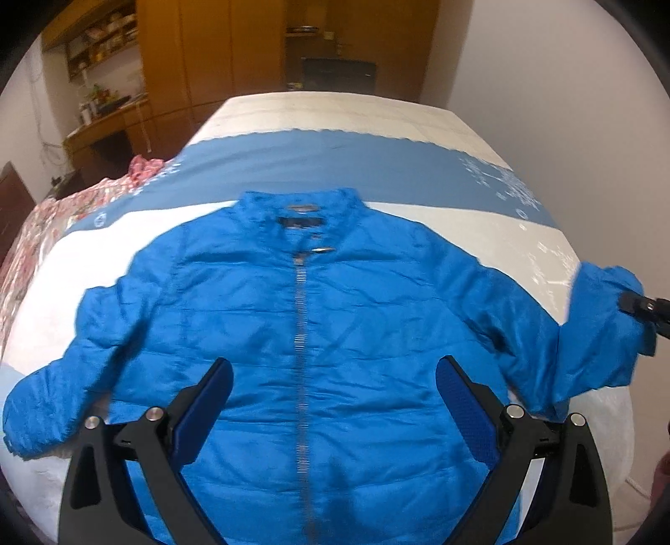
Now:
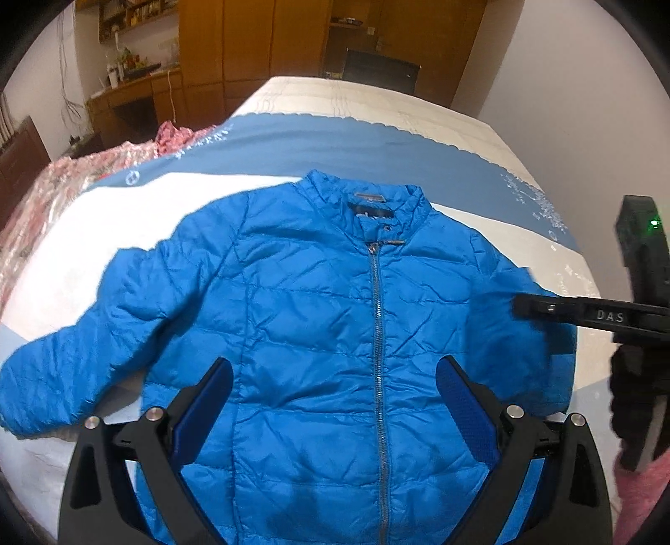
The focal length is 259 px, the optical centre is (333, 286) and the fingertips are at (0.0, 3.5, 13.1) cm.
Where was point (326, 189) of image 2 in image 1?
[255, 209]
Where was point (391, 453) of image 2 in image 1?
[313, 462]
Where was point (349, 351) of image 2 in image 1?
[271, 363]
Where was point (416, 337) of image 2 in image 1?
[340, 345]
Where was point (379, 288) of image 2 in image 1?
[302, 299]
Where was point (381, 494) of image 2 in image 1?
[305, 501]
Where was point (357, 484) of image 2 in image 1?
[277, 490]
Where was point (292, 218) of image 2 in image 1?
[222, 242]
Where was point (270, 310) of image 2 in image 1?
[201, 331]
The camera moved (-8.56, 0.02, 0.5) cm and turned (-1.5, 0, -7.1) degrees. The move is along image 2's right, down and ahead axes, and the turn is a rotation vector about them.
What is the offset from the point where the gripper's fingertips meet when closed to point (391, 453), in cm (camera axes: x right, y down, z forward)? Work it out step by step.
Match in image 1: (313, 462)
Lens distortion: too large to triangulate
Depth by eye ≈ 18.1 cm
Right of the camera ≈ 4.9 cm
Down from the camera ≈ 14.1 cm
Offset = (right, down, depth) - fingertips = (4.9, 14.1, 18.1) - (0.0, 3.5, 13.1) = (4.9, 10.6, 5.0) cm
Between the fingers? no
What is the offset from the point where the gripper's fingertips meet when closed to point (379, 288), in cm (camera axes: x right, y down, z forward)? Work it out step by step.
Match in image 1: (302, 299)
Lens distortion: small
Corrected for the turn = (302, 299) rotated by (1.5, 0, 7.1) degrees = (301, 288)
Disparity in x = 301 - 379 = -78 px
Pixels from centre = 301 - 333 = -32 px
Depth = (focal length × move right - pixels from centre × move ahead) / disparity = (259 × (-8.56) - (-32) × 0.5) / (-78) = (-2217.04 - (-16)) / (-78) = -2201.04 / (-78) = 28.2 cm
Right of the camera = (x - centre x) × depth / focal length = (379 - 333) × 28.2 / 259 = 5.0 cm
Down from the camera = (y - centre y) × depth / focal length = (288 - 286) × 28.2 / 259 = 0.2 cm
Offset = (right, down, depth) - fingertips = (5.0, 0.2, 28.2) - (0.0, 3.5, 13.1) = (5.0, -3.3, 15.1) cm
Between the fingers? no
